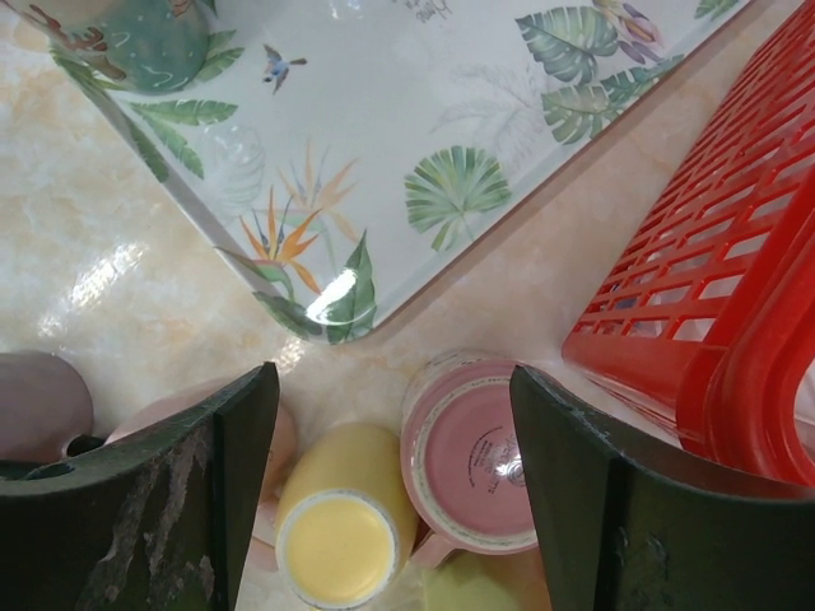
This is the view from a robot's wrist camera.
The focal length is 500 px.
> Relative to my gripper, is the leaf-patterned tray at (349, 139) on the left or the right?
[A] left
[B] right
A
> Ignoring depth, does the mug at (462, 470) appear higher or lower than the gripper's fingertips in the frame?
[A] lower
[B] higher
A
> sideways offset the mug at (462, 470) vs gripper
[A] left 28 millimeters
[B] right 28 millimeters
B
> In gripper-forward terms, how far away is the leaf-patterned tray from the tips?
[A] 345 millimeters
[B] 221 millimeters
B
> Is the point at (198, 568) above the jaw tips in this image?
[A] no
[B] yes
A
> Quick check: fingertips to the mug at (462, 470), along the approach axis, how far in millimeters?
6 millimeters
